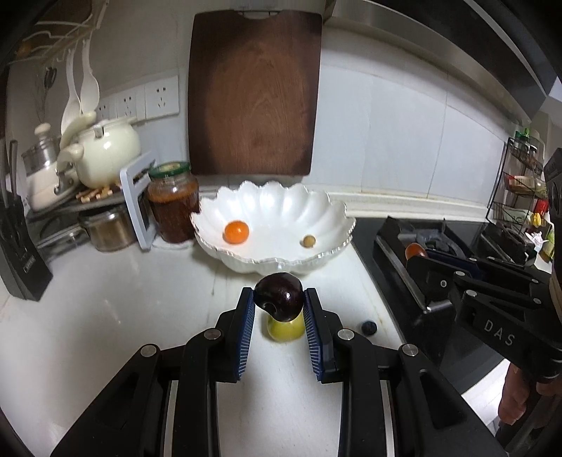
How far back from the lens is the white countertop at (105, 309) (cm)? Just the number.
24.5
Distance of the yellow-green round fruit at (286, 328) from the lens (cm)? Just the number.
22.1
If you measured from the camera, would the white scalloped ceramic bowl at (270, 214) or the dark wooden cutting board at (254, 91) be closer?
dark wooden cutting board
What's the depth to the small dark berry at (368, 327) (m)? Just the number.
0.245
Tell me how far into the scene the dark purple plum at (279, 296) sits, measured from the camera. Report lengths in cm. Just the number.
11.0
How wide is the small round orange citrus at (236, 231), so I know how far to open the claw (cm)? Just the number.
4.7
